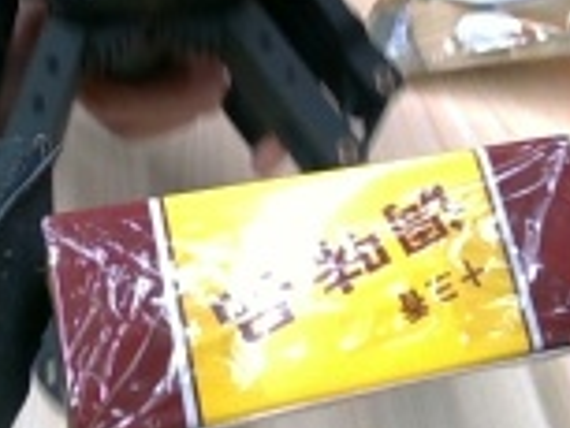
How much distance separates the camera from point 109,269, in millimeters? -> 78
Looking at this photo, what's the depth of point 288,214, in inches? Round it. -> 3
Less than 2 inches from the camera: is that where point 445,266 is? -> No
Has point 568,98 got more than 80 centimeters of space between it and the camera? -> No
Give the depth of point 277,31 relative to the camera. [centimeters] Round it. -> 20
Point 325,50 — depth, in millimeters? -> 199
